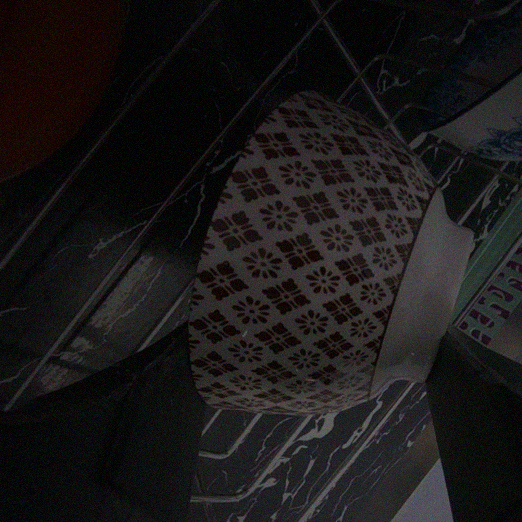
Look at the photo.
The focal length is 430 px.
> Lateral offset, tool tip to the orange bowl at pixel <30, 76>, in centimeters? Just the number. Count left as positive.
+5.3
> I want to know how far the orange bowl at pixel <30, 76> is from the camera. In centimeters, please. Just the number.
7.9
